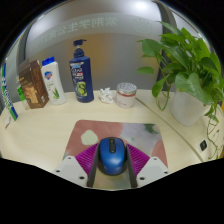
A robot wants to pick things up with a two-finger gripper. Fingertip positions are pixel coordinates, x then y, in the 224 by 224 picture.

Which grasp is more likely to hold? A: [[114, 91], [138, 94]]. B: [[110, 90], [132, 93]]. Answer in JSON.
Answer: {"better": "A", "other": "finger_hits_object"}

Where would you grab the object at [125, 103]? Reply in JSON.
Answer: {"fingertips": [[113, 92], [138, 96]]}

